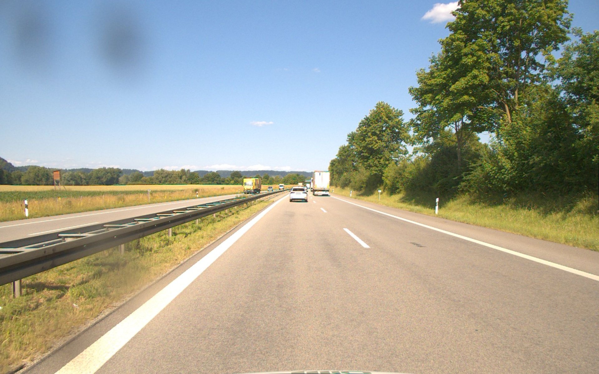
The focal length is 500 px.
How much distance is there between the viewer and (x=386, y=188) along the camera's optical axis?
68.4m

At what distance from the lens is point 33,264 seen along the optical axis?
6119 millimetres

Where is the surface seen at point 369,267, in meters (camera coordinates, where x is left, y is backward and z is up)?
(-1.25, -9.58, -1.52)

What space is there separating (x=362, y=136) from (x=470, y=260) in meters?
63.3

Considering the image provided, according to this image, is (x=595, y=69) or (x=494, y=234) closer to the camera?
(x=494, y=234)

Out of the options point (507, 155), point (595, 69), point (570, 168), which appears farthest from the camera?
point (507, 155)

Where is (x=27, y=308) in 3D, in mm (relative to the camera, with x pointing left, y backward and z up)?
(3190, -5799, -1371)

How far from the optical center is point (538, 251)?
1260 cm

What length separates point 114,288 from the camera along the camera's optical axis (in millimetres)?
7125

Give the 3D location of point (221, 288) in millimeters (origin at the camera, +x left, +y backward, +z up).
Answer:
(1221, -7419, -1472)

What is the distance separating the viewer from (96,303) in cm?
629

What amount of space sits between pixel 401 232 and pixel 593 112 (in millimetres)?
9330

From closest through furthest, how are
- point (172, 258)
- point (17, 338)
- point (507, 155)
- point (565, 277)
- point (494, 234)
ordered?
point (17, 338) → point (565, 277) → point (172, 258) → point (494, 234) → point (507, 155)

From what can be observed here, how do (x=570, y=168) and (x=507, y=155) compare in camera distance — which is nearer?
(x=570, y=168)

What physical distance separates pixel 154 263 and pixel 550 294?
668 cm

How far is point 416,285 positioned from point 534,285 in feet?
6.32

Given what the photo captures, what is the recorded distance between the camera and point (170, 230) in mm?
14431

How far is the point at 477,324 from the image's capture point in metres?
5.69

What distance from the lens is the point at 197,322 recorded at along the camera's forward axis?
18.5 ft

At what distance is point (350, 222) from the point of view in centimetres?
2130

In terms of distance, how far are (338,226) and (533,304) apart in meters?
12.7

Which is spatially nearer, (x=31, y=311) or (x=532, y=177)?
(x=31, y=311)

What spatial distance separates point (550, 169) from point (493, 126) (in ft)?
26.9
